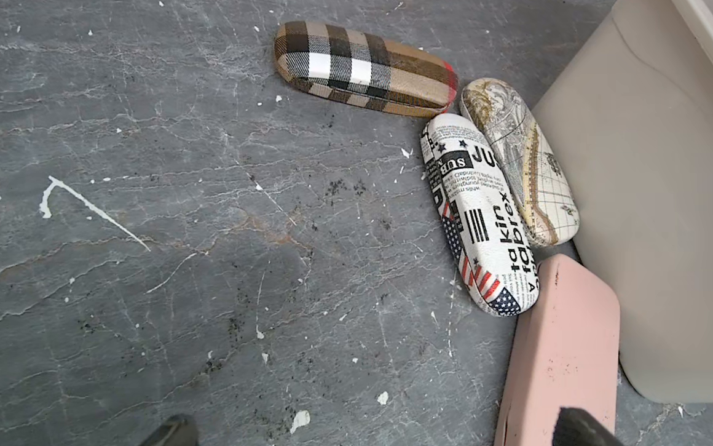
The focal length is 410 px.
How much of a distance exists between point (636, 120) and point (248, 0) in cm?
32.7

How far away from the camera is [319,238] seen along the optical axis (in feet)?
0.95

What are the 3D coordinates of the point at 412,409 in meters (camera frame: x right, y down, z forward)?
(0.036, 0.110, 0.262)

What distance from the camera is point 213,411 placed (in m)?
0.23

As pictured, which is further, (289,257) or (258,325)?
(289,257)

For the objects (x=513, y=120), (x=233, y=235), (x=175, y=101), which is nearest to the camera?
(x=233, y=235)

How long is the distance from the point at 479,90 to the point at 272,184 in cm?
20.8

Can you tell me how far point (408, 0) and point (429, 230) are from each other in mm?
260

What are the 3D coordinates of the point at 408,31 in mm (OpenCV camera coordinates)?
(55, -185, 416)

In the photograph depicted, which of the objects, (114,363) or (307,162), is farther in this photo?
(307,162)

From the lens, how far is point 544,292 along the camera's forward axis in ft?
0.98

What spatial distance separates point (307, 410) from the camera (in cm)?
24.2

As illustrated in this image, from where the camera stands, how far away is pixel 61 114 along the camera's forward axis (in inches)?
10.44

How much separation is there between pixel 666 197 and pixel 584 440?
0.27 m

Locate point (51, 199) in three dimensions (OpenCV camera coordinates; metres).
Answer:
(-0.173, -0.013, 0.244)

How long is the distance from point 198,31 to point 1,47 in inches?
4.76

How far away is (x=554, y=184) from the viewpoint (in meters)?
0.34

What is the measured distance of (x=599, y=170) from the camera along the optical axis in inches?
12.90

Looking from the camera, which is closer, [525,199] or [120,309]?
[120,309]

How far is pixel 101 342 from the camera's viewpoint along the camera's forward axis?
0.736 ft

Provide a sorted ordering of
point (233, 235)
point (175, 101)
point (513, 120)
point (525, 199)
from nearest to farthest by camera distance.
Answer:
point (233, 235), point (175, 101), point (525, 199), point (513, 120)

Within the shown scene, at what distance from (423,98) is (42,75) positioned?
0.873 ft

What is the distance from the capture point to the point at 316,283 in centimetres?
27.5
